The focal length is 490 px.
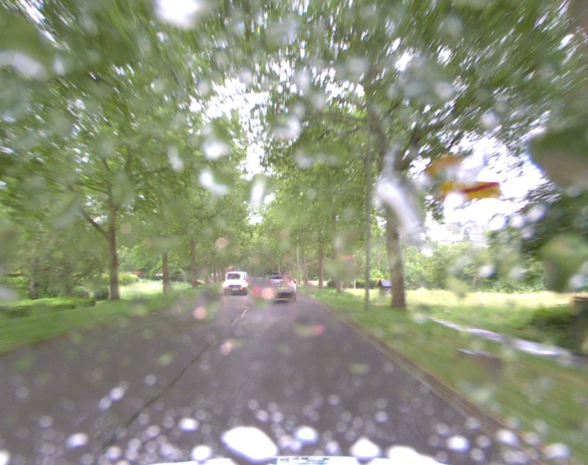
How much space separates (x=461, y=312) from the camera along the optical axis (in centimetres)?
3089

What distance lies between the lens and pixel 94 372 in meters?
7.68

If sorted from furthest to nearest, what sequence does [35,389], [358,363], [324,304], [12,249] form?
[12,249] → [324,304] → [358,363] → [35,389]

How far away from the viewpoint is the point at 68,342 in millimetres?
11233

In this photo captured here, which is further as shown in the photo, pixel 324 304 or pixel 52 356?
pixel 324 304

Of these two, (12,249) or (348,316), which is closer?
(348,316)

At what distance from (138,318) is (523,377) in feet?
48.4

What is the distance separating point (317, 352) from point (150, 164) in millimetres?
17700

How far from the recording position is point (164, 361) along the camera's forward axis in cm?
868

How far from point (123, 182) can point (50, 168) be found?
4.89 meters

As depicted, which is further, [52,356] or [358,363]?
[52,356]

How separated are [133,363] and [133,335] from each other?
14.2ft

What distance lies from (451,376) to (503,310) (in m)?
24.3

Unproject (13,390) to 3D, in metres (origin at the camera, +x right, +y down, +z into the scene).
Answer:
(-3.79, 2.11, 6.44)

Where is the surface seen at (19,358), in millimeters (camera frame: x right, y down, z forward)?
(-5286, 2389, 9237)

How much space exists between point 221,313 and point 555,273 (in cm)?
1211

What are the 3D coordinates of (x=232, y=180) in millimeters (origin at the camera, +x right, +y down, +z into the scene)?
(-5213, -4251, 41743)

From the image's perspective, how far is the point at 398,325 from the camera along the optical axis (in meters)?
13.1

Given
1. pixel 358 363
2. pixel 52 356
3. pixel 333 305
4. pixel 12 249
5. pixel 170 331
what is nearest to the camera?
pixel 358 363

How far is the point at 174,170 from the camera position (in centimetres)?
3020

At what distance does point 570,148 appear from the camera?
7.44 metres

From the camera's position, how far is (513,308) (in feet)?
94.1

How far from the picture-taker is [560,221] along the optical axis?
14967mm
